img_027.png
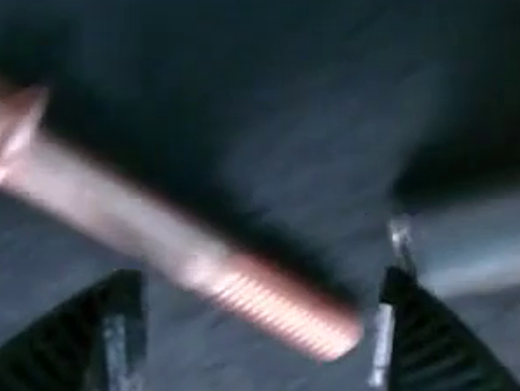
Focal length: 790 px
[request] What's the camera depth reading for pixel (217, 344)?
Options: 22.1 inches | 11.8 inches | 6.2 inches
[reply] 6.2 inches
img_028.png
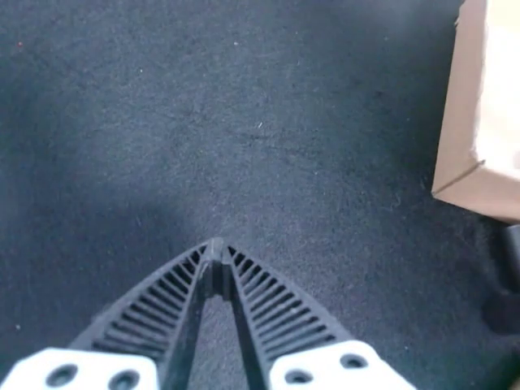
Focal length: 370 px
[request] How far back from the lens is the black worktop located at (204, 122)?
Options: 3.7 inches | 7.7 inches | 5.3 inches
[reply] 7.7 inches
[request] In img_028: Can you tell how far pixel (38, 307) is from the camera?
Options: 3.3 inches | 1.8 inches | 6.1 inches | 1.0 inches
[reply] 6.1 inches
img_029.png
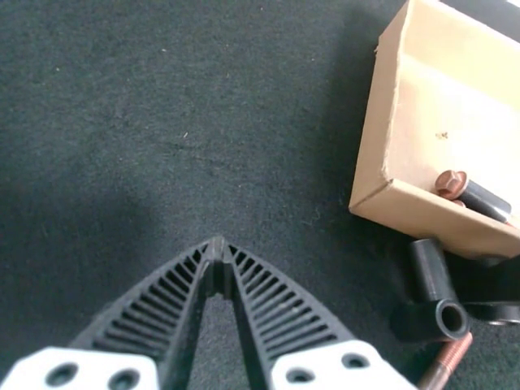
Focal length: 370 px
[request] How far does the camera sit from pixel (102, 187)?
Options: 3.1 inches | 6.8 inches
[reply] 6.8 inches
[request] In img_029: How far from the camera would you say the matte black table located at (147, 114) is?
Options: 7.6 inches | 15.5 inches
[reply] 7.6 inches
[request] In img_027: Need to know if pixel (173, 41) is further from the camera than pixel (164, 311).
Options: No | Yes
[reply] No
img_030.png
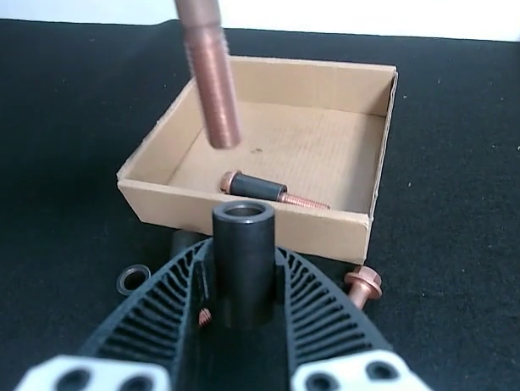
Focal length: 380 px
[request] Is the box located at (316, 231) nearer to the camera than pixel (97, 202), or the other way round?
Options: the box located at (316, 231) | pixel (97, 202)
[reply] the box located at (316, 231)
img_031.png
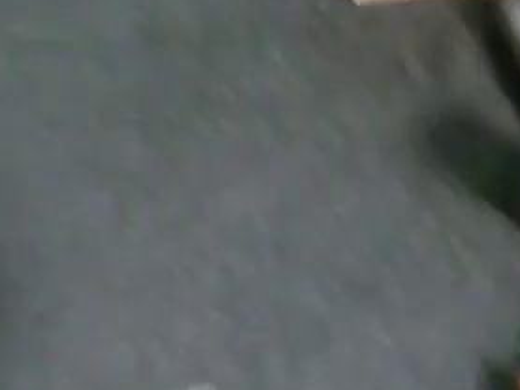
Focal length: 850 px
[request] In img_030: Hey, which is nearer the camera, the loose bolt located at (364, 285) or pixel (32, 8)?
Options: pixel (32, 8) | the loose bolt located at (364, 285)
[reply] the loose bolt located at (364, 285)
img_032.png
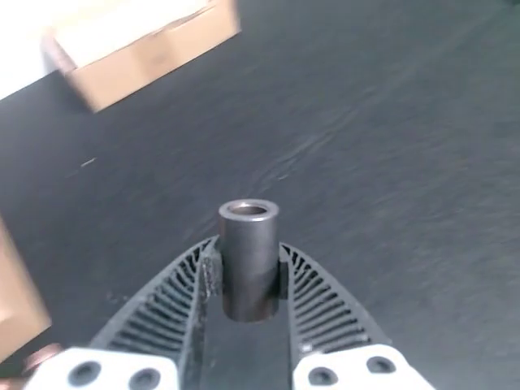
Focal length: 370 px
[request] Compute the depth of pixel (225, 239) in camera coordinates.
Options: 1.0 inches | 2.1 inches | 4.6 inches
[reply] 4.6 inches
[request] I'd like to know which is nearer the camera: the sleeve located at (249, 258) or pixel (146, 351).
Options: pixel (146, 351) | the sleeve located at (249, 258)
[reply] pixel (146, 351)
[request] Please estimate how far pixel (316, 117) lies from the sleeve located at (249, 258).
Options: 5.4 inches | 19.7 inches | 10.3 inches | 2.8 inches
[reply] 10.3 inches
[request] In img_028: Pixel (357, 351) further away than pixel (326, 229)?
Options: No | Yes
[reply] No
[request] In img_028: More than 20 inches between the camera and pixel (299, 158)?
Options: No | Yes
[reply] No
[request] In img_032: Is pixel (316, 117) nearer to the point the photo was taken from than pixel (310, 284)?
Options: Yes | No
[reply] No
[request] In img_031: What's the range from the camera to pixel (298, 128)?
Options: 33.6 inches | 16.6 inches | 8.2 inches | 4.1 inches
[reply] 8.2 inches
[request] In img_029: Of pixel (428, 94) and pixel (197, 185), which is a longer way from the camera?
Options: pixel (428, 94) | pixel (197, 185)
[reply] pixel (428, 94)
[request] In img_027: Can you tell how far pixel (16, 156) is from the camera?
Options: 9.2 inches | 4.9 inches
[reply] 4.9 inches
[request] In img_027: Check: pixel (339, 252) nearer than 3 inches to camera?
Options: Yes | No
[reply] No
